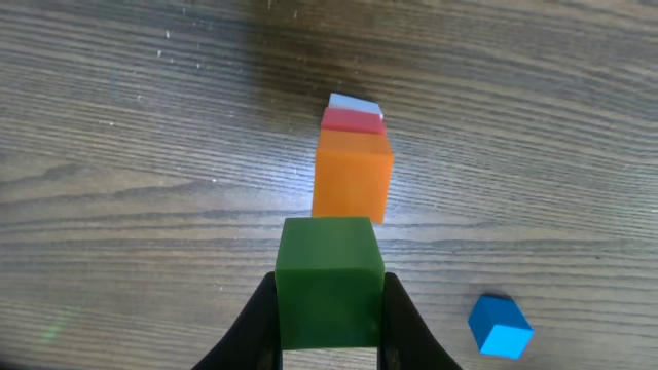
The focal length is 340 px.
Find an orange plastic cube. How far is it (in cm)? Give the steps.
Pixel: (353, 180)
Edges: (315, 172), (390, 179)
Span in pixels = √((390 − 315)² + (179 − 172)²) = 75 px
Physical span ≈ 2.6 cm
Depth = focal length × physical span ÷ span in pixels = 340 × 2.6 ÷ 75 = 11.8 cm
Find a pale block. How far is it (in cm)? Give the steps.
Pixel: (356, 103)
Edges: (329, 99), (380, 110)
Span in pixels = √((380 − 329)² + (110 − 99)²) = 52 px
Physical span ≈ 2.7 cm
Depth = focal length × physical span ÷ span in pixels = 340 × 2.7 ÷ 52 = 17.7 cm
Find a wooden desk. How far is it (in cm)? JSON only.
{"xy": [123, 123], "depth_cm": 19.0}
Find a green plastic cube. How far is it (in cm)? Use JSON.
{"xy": [329, 269], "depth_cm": 8.2}
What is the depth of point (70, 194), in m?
0.21
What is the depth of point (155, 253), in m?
0.23
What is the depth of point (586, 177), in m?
0.19
